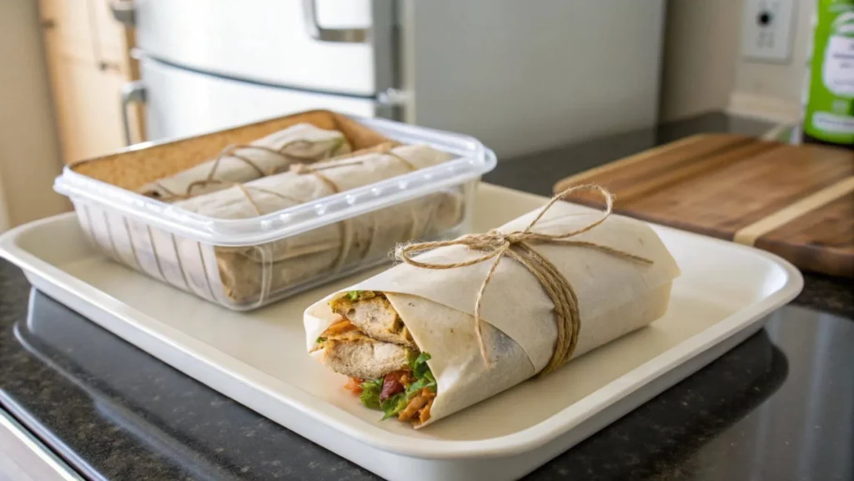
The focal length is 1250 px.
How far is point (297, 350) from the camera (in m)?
0.60
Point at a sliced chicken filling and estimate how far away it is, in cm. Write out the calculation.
Position in the image: (379, 357)
Edge pixels: (337, 300), (424, 421)
Span in pixels = √((424 − 337)² + (421 − 300)²) = 149 px
Real span ≈ 6.4 cm
Depth = focal length × real span ÷ span in pixels = 1250 × 6.4 ÷ 149 = 53.7 cm
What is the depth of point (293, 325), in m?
0.63
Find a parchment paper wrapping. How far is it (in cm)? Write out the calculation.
Position in the image: (519, 305)
Edge pixels: (314, 353), (675, 264)
Span in pixels = √((675 − 314)² + (353 − 264)²) = 372 px
Real span ≈ 16.1 cm
Depth = focal length × real span ÷ span in pixels = 1250 × 16.1 ÷ 372 = 54.1 cm
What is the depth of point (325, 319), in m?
0.55
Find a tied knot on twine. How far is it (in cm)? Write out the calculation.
Position in the image: (533, 264)
Edge pixels: (397, 259), (648, 264)
Span in pixels = √((648 − 397)² + (264 − 259)²) = 251 px
Real span ≈ 11.2 cm
Depth = focal length × real span ÷ span in pixels = 1250 × 11.2 ÷ 251 = 55.8 cm
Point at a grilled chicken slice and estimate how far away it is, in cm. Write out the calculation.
Position in the image: (360, 352)
Edge pixels: (318, 341), (408, 366)
Span in pixels = √((408 − 318)² + (366 − 341)²) = 93 px
Real span ≈ 4.1 cm
Depth = focal length × real span ÷ span in pixels = 1250 × 4.1 ÷ 93 = 55.1 cm
